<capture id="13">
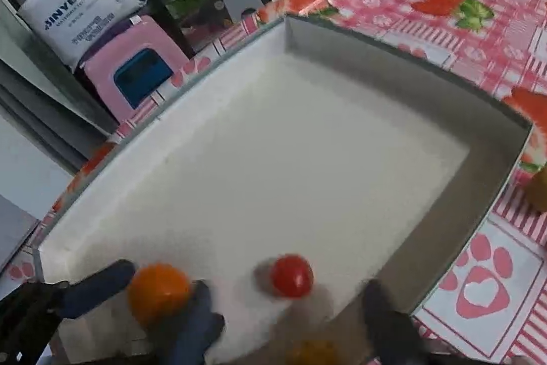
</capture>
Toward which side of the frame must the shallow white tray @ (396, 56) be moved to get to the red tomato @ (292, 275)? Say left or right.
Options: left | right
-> left
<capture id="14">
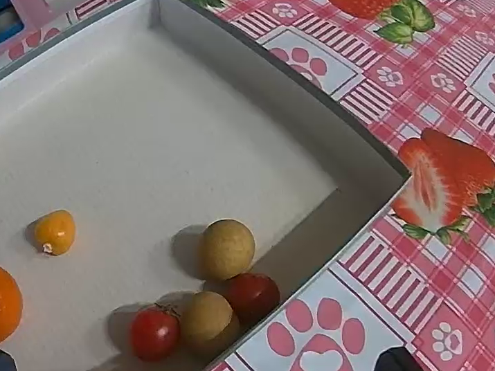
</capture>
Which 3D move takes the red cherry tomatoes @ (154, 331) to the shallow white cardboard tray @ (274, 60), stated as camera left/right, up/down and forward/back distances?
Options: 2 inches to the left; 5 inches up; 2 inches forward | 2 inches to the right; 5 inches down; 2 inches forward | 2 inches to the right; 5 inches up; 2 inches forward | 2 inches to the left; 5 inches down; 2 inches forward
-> 2 inches to the right; 5 inches up; 2 inches forward
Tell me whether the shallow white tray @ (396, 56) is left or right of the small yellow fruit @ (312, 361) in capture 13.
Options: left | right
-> right
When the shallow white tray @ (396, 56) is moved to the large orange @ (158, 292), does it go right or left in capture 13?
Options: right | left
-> left
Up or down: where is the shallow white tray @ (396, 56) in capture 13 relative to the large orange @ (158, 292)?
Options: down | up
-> up
